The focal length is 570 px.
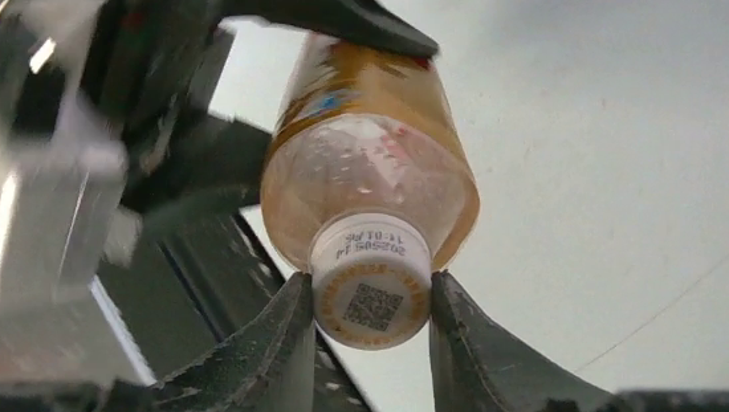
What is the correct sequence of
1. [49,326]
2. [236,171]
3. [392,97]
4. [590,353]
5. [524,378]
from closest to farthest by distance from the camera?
[524,378]
[392,97]
[236,171]
[590,353]
[49,326]

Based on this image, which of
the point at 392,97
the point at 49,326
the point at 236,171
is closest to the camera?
the point at 392,97

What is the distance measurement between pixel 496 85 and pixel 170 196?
0.856ft

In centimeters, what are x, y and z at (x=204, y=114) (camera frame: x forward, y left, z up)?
(25.1, 7.0, 4.0)

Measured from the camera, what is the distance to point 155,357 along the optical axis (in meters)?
0.424

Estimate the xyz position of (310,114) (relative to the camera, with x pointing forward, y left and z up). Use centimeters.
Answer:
(17.0, 1.6, 2.7)

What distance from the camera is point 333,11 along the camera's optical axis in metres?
0.194

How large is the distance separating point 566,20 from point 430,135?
0.868 feet

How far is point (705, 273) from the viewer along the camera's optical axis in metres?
0.336

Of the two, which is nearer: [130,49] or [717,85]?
[130,49]

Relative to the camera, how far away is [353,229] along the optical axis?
13.5 cm

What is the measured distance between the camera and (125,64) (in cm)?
15.9

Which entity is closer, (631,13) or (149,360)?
(631,13)

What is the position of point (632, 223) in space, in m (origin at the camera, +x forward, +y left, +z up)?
(0.351, -0.168, -0.011)

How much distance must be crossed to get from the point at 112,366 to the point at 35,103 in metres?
0.377

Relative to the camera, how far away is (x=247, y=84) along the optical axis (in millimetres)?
438

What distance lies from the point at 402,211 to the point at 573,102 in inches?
10.28

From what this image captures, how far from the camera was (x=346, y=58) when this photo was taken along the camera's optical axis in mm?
204

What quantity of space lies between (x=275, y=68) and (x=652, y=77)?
26.3 centimetres

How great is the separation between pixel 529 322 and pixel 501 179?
0.310 ft

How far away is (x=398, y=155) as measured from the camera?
0.524 ft

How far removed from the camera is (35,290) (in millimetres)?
127

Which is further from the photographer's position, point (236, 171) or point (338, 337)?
point (236, 171)
